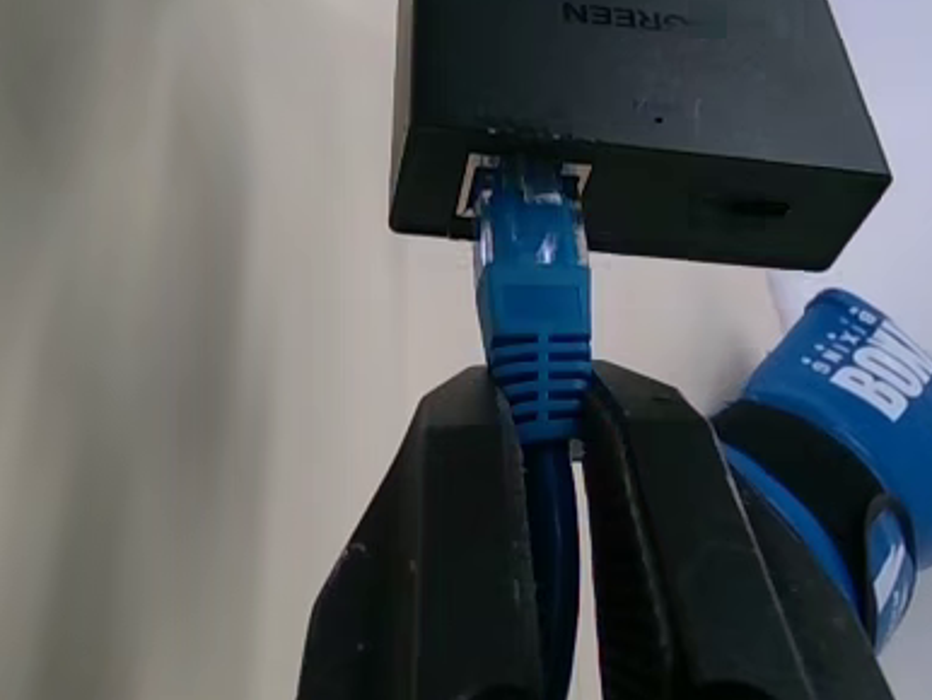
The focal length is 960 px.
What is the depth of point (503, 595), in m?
0.063
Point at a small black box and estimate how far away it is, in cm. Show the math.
Pixel: (657, 56)
Edges: (399, 60), (862, 105)
Size in pixels = sqrt((862 - 399)**2 + (105 - 60)**2) = 465 px
Physical size ~ 5.5 cm
Depth = focal length * physical size / size in pixels = 960 * 5.5 / 465 = 11.4 cm
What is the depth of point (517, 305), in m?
0.096
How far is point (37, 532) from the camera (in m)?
0.164
